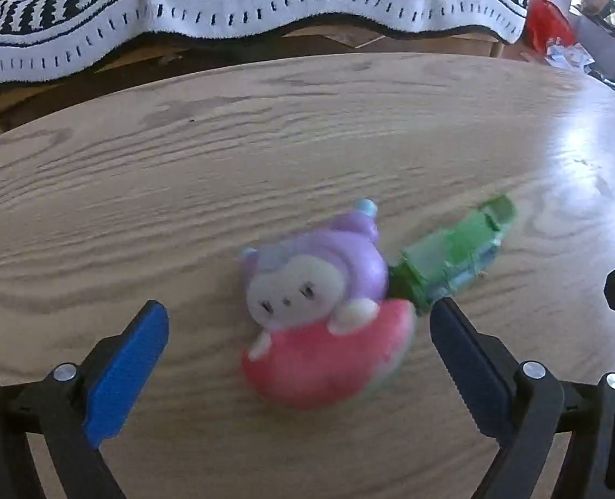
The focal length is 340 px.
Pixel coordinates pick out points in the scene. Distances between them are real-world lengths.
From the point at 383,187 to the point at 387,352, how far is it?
0.11 meters

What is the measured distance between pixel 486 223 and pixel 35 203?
257mm

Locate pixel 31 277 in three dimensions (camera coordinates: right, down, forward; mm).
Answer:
(-151, 21, 138)

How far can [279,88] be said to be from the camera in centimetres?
22.6

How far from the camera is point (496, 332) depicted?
137 mm

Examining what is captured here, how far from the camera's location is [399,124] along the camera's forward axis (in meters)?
0.21

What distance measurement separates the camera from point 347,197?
17.4 centimetres

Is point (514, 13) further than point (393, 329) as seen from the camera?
Yes

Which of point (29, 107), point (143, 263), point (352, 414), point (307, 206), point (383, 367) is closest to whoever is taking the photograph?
point (383, 367)

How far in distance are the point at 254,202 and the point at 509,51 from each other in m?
1.93

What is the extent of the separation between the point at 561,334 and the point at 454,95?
0.20m

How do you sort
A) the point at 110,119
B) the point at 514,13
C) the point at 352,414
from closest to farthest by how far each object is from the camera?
the point at 352,414 < the point at 110,119 < the point at 514,13

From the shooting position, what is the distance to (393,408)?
4.77 inches

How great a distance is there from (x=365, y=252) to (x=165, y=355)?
92mm

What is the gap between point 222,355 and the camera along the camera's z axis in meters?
0.13

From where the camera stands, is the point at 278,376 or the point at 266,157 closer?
the point at 278,376

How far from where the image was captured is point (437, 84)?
0.801 ft

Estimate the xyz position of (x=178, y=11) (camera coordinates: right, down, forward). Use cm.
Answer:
(-25.7, -46.9, 50.3)

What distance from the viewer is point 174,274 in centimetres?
14.7

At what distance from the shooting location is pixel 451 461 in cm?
10.8

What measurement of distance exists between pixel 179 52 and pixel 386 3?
0.49 m

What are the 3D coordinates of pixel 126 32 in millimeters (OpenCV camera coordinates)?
(-373, -435, 502)

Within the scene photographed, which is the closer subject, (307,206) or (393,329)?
(393,329)
